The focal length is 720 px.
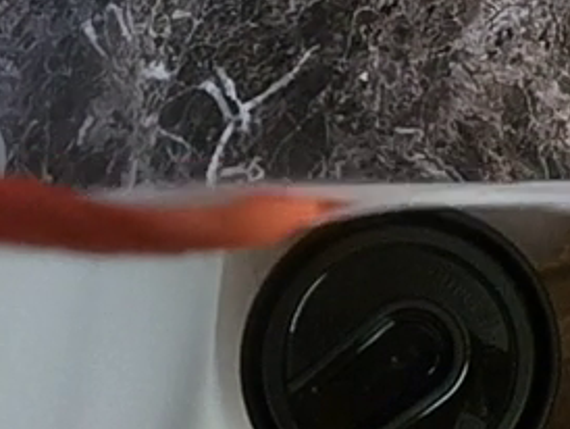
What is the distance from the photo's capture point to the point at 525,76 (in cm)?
31.2

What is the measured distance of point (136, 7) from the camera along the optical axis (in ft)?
1.130

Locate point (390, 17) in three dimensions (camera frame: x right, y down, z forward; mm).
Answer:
(50, -91, 324)

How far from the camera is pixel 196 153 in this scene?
0.334 m

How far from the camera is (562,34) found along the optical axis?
0.310 metres

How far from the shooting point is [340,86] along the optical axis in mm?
325

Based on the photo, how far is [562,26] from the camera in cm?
31.0

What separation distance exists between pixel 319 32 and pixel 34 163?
15.7 centimetres

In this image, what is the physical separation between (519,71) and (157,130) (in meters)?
0.173

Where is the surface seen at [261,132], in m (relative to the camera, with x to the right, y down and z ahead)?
(-0.011, -0.038, 0.329)

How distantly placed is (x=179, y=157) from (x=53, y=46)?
0.307 ft

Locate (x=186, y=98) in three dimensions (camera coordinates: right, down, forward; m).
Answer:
(-0.047, -0.055, 0.336)

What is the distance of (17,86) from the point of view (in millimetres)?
352

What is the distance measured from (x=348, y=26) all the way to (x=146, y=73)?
0.331ft

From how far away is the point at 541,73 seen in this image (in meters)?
0.311

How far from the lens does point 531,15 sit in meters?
0.313
